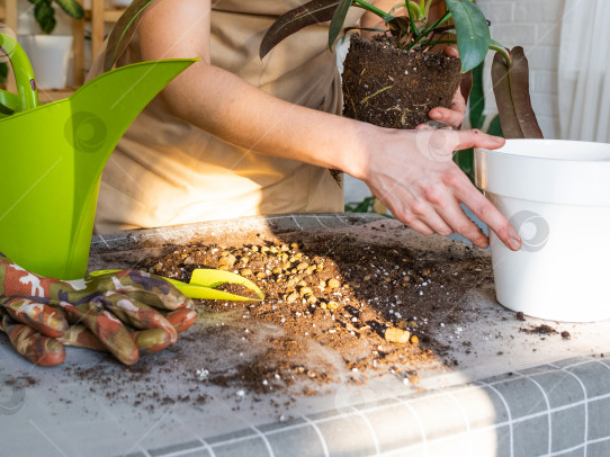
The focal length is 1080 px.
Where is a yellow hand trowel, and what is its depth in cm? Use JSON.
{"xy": [205, 283], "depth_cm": 115.7}
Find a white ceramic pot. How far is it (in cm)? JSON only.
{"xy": [566, 223], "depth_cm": 104.9}
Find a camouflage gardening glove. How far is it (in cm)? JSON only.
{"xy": [69, 308], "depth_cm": 101.0}
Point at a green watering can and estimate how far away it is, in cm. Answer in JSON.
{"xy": [38, 154], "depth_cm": 107.8}
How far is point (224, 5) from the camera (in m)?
1.50
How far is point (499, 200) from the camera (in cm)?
110.1
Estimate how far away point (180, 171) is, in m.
1.56
